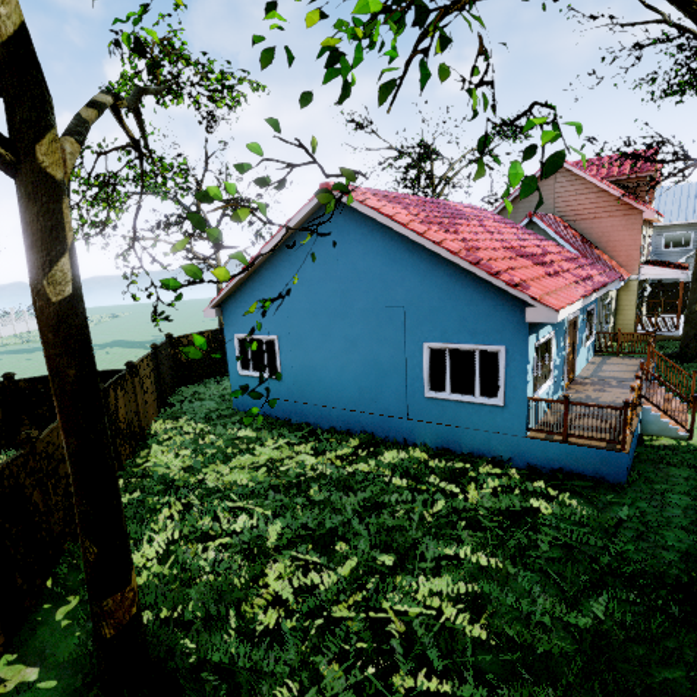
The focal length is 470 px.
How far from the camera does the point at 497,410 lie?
11188mm

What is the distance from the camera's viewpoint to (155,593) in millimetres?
7338

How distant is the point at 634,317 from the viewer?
984 inches

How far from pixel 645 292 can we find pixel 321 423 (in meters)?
22.1

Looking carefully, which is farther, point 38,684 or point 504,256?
point 504,256

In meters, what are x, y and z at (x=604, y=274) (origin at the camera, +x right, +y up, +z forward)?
(8.80, 2.51, 16.83)

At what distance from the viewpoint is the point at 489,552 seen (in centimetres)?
758

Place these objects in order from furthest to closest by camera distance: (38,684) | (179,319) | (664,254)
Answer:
(179,319) → (664,254) → (38,684)

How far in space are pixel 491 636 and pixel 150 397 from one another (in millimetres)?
13099

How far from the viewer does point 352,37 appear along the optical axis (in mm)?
3314

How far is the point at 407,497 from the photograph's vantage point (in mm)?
9694

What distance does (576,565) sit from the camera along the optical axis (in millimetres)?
7277

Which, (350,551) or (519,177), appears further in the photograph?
(350,551)

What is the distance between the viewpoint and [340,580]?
7.11m

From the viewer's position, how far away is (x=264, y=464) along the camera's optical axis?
40.0ft

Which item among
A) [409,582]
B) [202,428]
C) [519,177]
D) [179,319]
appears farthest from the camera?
[179,319]

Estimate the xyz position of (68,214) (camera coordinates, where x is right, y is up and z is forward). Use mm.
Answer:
(-2590, 1226, 4270)

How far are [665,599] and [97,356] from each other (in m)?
32.8

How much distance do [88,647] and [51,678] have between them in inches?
20.0

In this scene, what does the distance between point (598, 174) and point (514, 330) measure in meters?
19.1

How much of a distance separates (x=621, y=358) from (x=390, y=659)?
52.5 ft

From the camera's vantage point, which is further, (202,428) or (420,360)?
(202,428)

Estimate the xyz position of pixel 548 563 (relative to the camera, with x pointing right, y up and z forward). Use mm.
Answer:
(3215, -3483, 7555)
